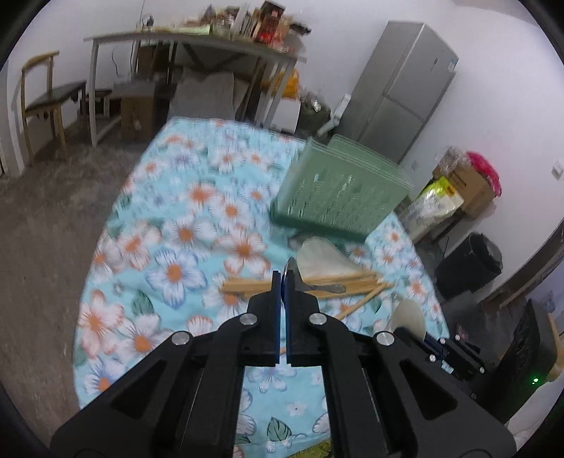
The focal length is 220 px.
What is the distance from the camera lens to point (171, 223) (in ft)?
0.784

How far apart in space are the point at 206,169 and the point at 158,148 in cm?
13.0

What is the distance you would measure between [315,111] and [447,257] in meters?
1.700

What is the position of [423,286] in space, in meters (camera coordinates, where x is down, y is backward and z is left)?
(0.126, -0.357, -0.282)

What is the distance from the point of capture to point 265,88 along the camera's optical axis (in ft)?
5.318

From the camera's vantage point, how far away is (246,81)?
140.5cm

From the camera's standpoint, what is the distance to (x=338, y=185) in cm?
28.7

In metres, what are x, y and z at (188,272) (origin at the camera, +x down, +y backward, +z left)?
(0.052, -0.216, 0.104)

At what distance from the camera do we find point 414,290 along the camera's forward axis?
0.340 metres

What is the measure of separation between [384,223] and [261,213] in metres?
0.275

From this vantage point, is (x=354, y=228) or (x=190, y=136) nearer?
(x=354, y=228)

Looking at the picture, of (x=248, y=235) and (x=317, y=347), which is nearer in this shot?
(x=317, y=347)

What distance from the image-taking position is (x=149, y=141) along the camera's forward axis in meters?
1.134

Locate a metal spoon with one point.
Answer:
(293, 267)

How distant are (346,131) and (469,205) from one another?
1.410 m

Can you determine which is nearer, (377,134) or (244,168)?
(244,168)

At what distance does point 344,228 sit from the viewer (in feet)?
1.167

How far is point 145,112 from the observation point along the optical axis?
0.986m
